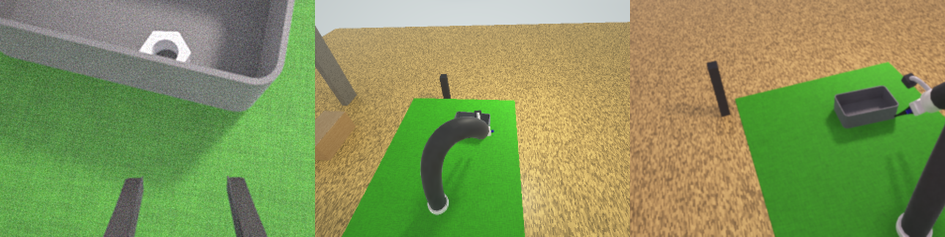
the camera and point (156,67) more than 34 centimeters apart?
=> No.
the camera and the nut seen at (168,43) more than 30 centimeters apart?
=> No.
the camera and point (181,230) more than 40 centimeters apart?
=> No.
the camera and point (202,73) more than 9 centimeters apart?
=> Yes.
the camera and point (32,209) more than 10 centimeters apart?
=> Yes.
